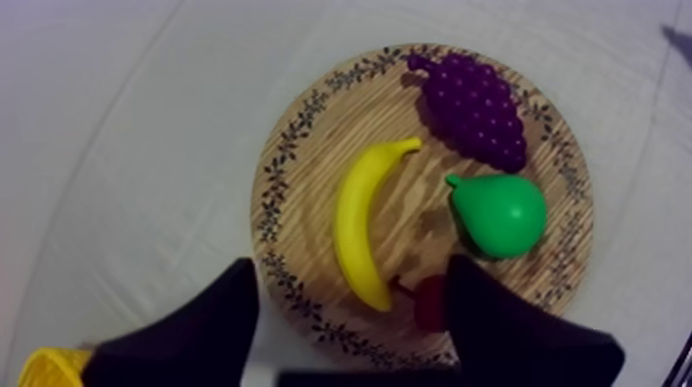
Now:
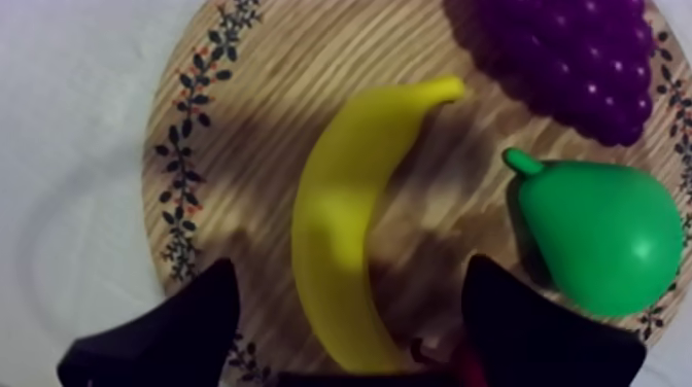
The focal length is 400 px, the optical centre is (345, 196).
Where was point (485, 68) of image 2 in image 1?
[436, 135]
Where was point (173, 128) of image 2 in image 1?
[275, 158]
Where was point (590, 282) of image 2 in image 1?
[484, 229]
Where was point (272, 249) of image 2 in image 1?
[321, 225]
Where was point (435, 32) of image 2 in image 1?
[410, 118]
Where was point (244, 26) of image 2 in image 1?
[316, 111]
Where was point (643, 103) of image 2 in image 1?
[518, 142]
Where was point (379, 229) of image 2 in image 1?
[378, 217]
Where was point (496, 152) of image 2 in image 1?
[441, 177]
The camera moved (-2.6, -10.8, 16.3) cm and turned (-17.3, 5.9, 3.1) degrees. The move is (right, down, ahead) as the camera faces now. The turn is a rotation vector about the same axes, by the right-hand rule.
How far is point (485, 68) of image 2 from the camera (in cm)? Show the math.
Same point in image 1: (436, 135)
Lens distortion: too large to triangulate
Depth ≈ 18.0 cm
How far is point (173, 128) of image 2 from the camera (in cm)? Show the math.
Same point in image 1: (275, 158)
Lens distortion: too large to triangulate
Depth ≈ 17.9 cm
